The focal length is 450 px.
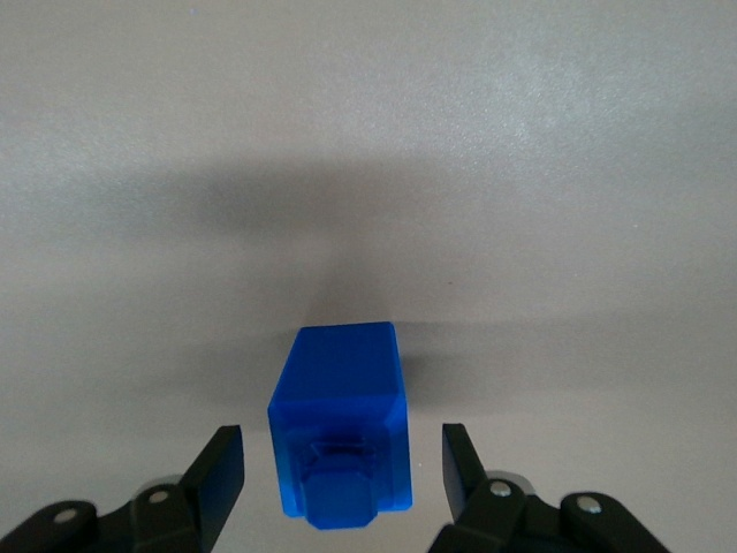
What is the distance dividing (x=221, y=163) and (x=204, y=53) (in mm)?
44

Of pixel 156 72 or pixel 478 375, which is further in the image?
pixel 478 375

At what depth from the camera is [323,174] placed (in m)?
0.192

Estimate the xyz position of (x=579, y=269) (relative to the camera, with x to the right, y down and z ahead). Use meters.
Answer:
(0.093, -0.004, 0.199)

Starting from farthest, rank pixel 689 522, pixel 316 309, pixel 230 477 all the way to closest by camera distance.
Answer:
pixel 689 522 → pixel 316 309 → pixel 230 477

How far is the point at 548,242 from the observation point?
0.644ft

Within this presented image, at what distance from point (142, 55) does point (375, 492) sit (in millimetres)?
192

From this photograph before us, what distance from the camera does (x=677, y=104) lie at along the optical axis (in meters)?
0.180

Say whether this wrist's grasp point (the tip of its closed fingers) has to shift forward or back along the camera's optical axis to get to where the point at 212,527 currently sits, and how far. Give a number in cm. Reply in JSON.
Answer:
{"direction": "back", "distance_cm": 3.7}

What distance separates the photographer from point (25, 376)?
224 millimetres

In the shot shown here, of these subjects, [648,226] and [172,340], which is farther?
[172,340]

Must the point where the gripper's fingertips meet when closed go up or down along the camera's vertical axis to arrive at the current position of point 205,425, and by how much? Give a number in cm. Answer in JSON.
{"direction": "down", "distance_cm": 2.3}

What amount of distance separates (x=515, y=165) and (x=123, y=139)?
0.169 meters

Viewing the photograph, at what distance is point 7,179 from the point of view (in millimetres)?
198

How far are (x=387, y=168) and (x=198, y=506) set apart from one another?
141 mm

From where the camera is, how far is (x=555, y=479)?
22.8 centimetres

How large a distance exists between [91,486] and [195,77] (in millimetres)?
221

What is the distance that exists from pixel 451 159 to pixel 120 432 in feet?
0.708

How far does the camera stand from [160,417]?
22.7 cm

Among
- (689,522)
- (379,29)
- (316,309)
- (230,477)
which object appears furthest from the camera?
(689,522)

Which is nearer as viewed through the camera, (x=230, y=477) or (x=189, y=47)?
(x=230, y=477)

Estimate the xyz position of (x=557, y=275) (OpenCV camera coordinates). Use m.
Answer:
(0.083, -0.001, 0.200)

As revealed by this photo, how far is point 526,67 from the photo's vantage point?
17.8 cm

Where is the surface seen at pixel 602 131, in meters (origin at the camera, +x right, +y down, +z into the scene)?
(0.095, -0.061, 0.183)

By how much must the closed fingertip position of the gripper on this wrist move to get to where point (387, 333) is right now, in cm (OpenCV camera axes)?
(1.6, -2.8, 4.2)

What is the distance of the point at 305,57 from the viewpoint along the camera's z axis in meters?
0.180

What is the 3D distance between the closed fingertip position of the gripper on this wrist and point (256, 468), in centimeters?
10.5
